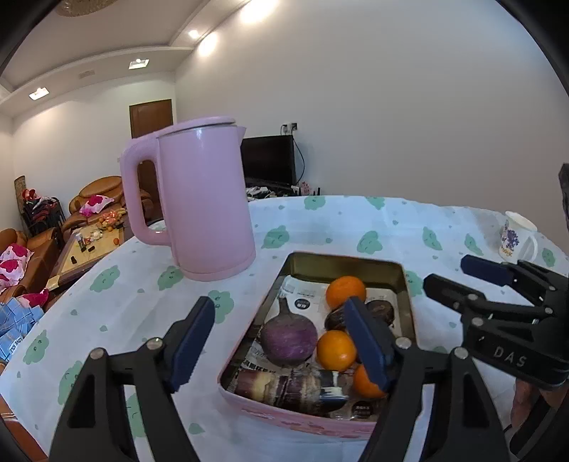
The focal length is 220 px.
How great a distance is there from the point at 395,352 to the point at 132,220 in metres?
0.328

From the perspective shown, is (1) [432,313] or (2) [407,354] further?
(1) [432,313]

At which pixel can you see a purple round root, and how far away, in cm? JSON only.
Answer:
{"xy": [289, 338], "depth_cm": 16.4}

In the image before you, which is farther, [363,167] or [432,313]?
[363,167]

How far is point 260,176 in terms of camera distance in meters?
2.040

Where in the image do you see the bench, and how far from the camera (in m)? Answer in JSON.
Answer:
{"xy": [117, 306], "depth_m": 0.241}

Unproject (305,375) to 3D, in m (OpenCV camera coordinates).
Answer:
(0.019, 0.097, 0.137)

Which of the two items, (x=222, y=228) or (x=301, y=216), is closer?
(x=222, y=228)

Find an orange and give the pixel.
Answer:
(346, 292)

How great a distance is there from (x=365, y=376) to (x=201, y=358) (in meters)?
0.157

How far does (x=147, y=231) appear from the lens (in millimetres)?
279

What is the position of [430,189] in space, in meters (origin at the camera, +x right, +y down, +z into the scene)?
(0.962, -0.340, 1.110)

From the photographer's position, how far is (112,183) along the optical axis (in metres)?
2.713

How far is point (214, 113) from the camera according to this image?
2448mm

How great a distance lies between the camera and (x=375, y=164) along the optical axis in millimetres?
1328

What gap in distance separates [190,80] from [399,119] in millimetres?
3282

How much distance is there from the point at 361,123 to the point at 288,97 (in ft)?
2.394

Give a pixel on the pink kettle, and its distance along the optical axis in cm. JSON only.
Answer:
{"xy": [199, 206], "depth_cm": 27.1}

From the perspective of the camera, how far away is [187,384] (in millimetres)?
161

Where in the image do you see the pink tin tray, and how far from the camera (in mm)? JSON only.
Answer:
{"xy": [285, 423], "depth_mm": 116}

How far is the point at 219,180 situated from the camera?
27.0cm

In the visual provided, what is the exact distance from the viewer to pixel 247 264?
0.339m
